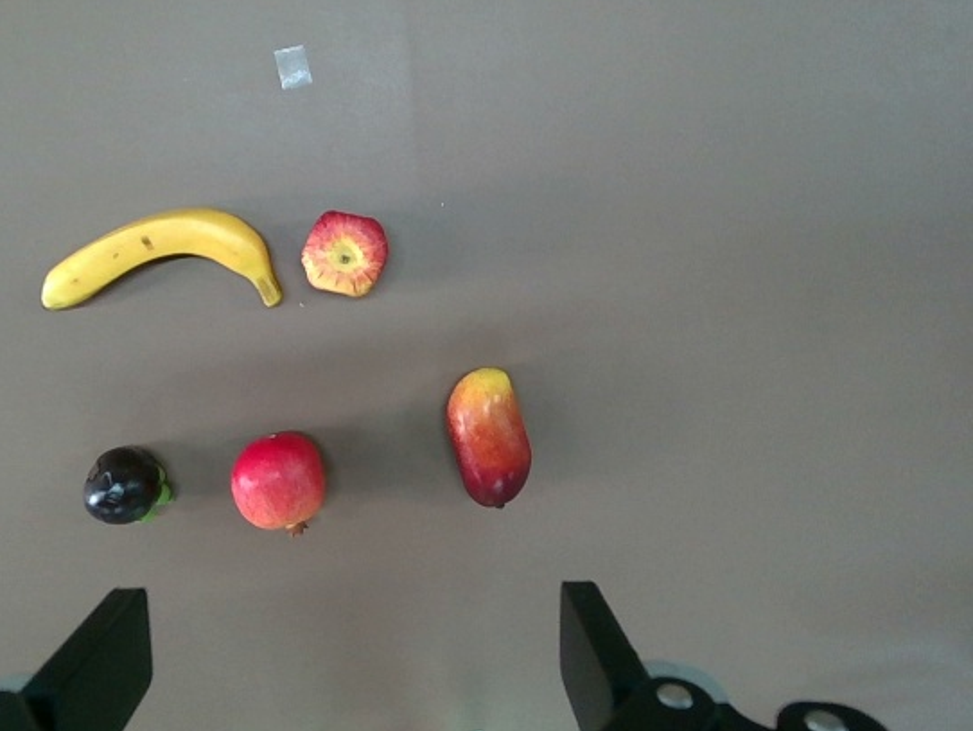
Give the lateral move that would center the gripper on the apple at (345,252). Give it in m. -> left 0.034
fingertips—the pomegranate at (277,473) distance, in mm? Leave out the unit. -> 410
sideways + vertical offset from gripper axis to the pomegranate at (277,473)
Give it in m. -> left 0.092 and down 0.083
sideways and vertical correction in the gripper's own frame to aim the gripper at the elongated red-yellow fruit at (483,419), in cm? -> right 7.5 and down 4.2
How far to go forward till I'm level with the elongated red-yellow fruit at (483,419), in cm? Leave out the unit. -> 40.7
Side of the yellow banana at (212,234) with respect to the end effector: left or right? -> left
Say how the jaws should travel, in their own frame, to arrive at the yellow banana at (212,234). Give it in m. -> left 0.139, up 0.108 and forward 0.387
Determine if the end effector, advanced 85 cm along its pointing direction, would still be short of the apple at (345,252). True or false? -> False.
